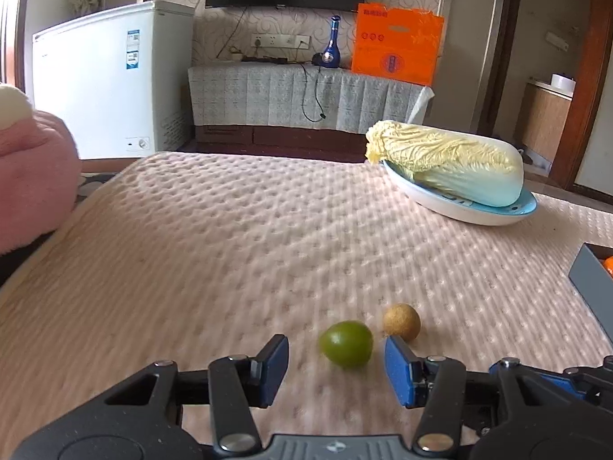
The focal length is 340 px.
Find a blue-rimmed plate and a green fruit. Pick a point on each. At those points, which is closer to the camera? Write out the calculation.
Blue-rimmed plate: pixel (459, 208), depth ≈ 31.9 cm
Green fruit: pixel (347, 342), depth ≈ 17.5 cm
Compare the depths: 17.5 < 31.9
Closer to the camera: green fruit
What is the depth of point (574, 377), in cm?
12.2
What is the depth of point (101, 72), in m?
1.10
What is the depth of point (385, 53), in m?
1.36
